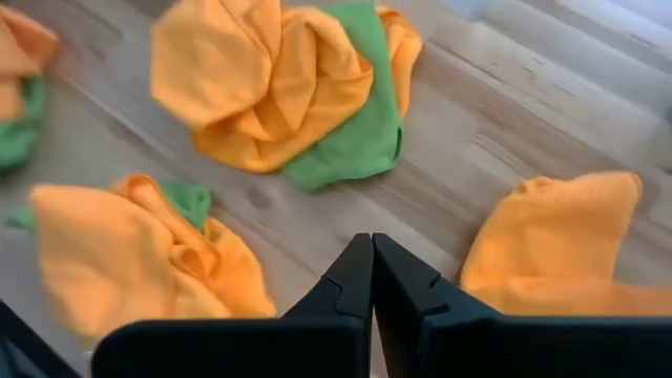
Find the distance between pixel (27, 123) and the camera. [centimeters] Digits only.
38.5
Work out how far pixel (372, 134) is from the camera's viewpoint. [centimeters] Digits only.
31.8
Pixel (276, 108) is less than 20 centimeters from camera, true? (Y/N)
N.
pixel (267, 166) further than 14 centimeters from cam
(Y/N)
Y.
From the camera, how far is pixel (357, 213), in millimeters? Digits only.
342
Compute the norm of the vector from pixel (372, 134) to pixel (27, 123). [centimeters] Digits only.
39.3
